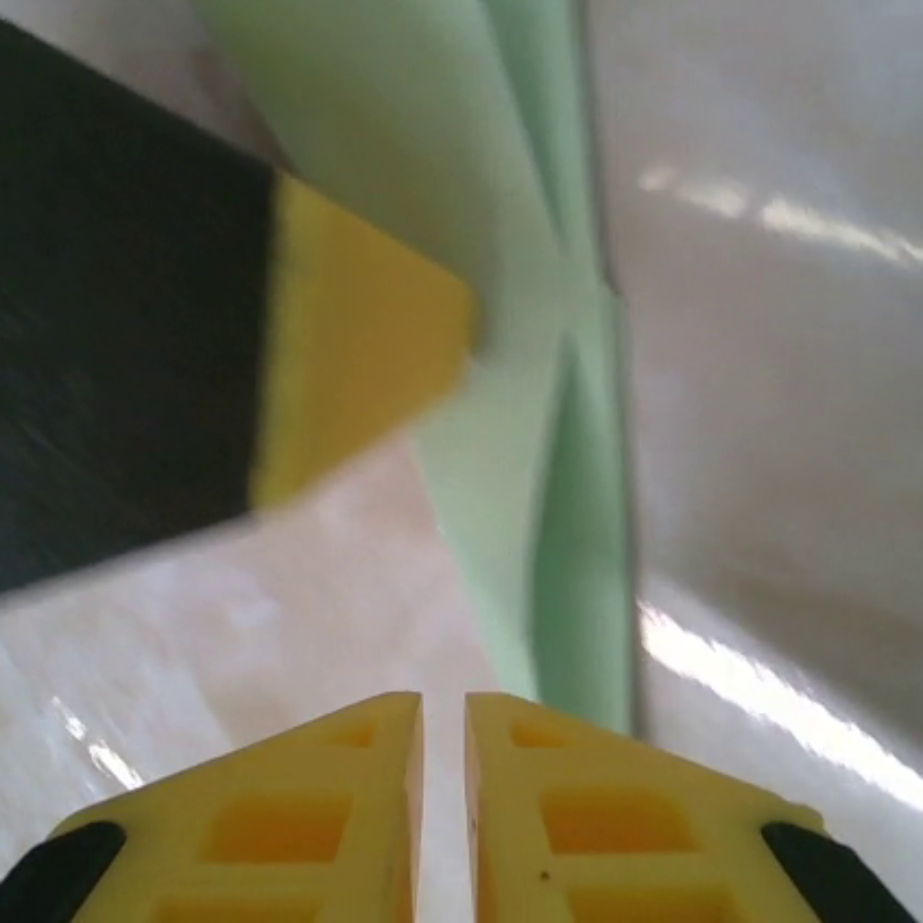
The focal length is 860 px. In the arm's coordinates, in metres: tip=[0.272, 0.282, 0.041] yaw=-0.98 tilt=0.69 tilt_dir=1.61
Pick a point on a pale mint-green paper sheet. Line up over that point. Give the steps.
Pale mint-green paper sheet: at (393, 16)
Going straight down, the gripper lands at: (575, 643)
Offset right in the image ~ -0.028 m
Offset up in the image ~ 0.087 m
Image right, in the arm's axes = (cos(yaw), sin(yaw)) = (cos(-0.98), sin(-0.98)) = (0.557, -0.830)
Image up, in the arm's axes = (-sin(yaw), cos(yaw)) = (0.830, 0.557)
Move = offset right * image right + offset up * image up = -0.028 * (0.557, -0.830) + 0.087 * (0.830, 0.557) = (0.057, 0.072) m
Target = tip + move = (0.272, 0.282) + (0.057, 0.072) = (0.329, 0.354) m
Distance to move = sqrt(0.057**2 + 0.072**2) = 0.092 m
Already lined up (within 0.02 m)? 0.092 >= 0.02, so no
